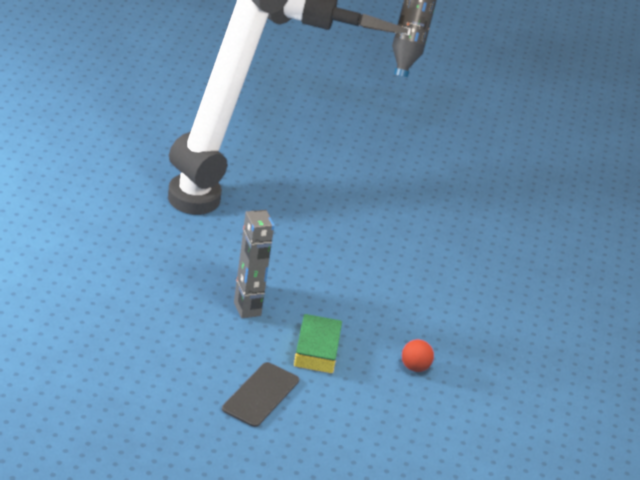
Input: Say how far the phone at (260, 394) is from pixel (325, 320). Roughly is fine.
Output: The estimated distance from pixel (325, 320) to the phone at (260, 394) is 21 cm.
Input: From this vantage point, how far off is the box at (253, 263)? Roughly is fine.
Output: The depth of the box at (253, 263) is 267 cm.
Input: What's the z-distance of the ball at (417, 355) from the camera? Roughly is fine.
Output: The distance between the lens and the ball at (417, 355) is 265 cm.
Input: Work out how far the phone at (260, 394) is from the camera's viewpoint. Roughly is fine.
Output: Looking through the camera, the phone at (260, 394) is about 257 cm away.
